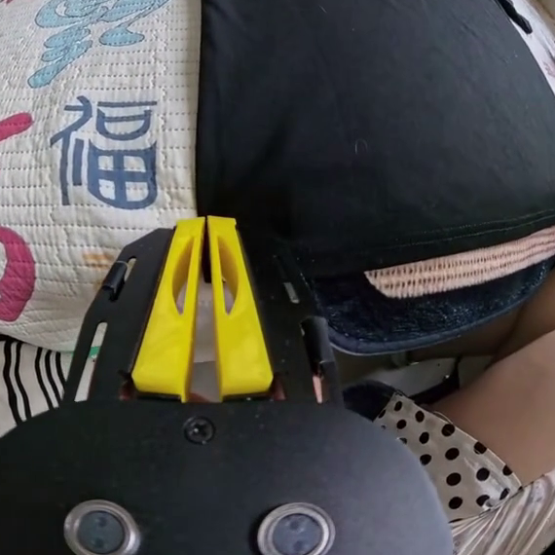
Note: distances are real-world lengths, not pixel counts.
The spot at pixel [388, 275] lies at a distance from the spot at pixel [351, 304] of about four centimetres.
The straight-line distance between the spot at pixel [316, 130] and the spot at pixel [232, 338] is sixteen centimetres.
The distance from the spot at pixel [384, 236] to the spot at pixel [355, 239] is two centimetres.
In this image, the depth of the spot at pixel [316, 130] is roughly eighteen centimetres.
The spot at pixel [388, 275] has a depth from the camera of twenty centimetres.
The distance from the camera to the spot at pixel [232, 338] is eight centimetres.
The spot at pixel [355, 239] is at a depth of eighteen centimetres.
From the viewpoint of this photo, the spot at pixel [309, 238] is eighteen centimetres away.
